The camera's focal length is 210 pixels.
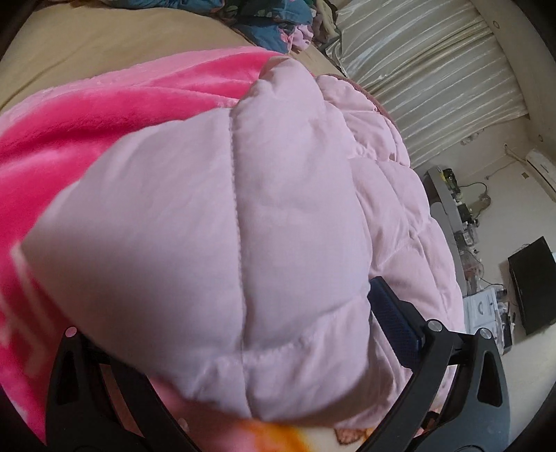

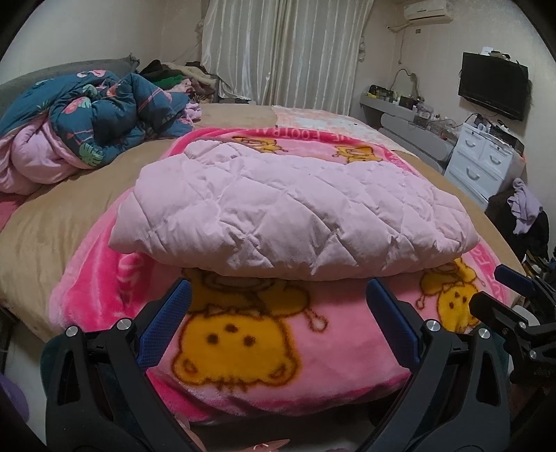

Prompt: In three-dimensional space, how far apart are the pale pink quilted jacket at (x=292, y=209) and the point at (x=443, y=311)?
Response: The 3D distance between the pale pink quilted jacket at (x=292, y=209) and the point at (x=443, y=311) comes to 29.7 centimeters.

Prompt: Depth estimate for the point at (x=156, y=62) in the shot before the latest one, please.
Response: The image puts the point at (x=156, y=62) in the shot before the latest one at a depth of 17.2 centimeters.

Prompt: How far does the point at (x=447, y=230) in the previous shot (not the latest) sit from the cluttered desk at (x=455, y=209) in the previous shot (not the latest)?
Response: distance from the cluttered desk at (x=455, y=209) in the previous shot (not the latest) to the point at (x=447, y=230) in the previous shot (not the latest) is roughly 30.0 centimeters

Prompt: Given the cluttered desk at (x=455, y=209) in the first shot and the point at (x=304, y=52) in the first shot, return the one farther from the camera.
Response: Between the cluttered desk at (x=455, y=209) in the first shot and the point at (x=304, y=52) in the first shot, the more distant from the lens is the cluttered desk at (x=455, y=209) in the first shot.

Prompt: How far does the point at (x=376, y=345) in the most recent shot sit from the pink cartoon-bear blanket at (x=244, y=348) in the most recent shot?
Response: distance from the pink cartoon-bear blanket at (x=244, y=348) in the most recent shot to the point at (x=376, y=345) in the most recent shot is roughly 16.6 centimeters

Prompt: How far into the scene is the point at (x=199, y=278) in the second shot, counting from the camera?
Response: The point at (x=199, y=278) in the second shot is at a depth of 26.4 centimeters.

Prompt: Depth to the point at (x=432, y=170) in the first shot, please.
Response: The distance from the camera to the point at (x=432, y=170) in the first shot is 228.5 centimeters.

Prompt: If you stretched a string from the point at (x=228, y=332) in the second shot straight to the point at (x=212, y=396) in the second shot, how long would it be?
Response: The segment joining the point at (x=228, y=332) in the second shot and the point at (x=212, y=396) in the second shot has a length of 8.3 centimeters.

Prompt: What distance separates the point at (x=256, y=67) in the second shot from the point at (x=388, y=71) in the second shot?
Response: Between the point at (x=256, y=67) in the second shot and the point at (x=388, y=71) in the second shot, the distance is 195.1 centimeters.

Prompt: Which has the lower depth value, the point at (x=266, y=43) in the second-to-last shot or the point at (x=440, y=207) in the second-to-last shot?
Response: Of the point at (x=266, y=43) in the second-to-last shot and the point at (x=440, y=207) in the second-to-last shot, the one in front from the camera's view is the point at (x=266, y=43) in the second-to-last shot.

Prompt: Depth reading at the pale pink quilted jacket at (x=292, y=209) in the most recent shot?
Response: Measured from the camera, the pale pink quilted jacket at (x=292, y=209) in the most recent shot is 23.7 centimeters away.

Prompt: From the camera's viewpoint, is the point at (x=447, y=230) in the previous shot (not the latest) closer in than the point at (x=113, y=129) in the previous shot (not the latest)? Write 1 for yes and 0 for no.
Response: 0

